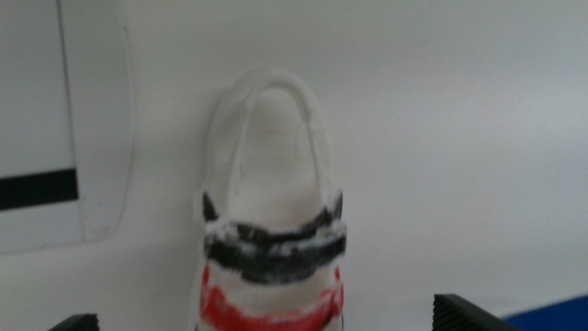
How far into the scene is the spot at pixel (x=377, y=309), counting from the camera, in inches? That's 7.4 inches.
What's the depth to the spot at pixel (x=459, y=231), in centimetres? Approximately 18.6 centimetres.
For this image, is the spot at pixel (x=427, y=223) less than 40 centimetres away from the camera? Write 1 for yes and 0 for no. 1
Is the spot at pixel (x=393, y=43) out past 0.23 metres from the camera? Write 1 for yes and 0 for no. 0
